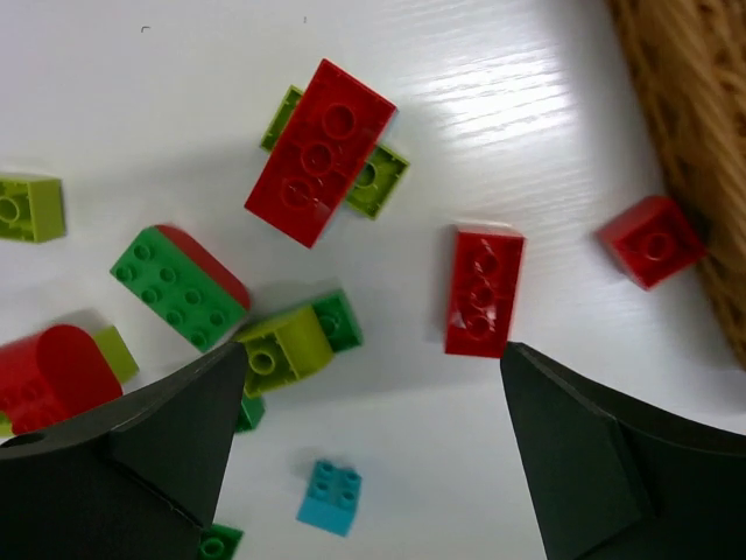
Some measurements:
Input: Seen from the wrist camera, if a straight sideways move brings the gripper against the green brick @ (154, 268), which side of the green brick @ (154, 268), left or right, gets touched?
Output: right
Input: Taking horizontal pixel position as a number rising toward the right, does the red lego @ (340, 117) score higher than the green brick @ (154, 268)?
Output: yes
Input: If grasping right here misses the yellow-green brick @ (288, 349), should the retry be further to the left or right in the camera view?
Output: left
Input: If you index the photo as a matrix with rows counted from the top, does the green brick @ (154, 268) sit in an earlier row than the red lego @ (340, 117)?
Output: no
